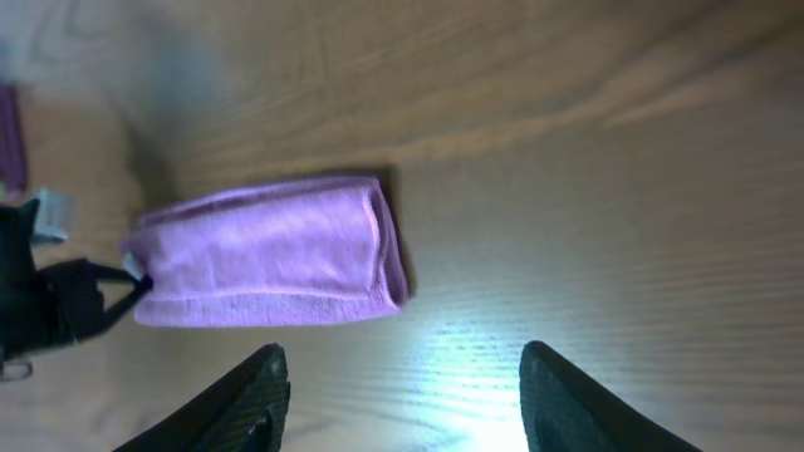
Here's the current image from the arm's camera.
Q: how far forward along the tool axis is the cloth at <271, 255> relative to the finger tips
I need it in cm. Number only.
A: 21.8
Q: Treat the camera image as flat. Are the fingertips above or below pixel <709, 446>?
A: above
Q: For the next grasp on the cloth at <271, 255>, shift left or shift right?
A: left
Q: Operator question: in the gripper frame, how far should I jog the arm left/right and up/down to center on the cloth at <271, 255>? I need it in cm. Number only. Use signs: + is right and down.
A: -10.4, 8.9
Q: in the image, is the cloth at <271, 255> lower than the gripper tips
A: no
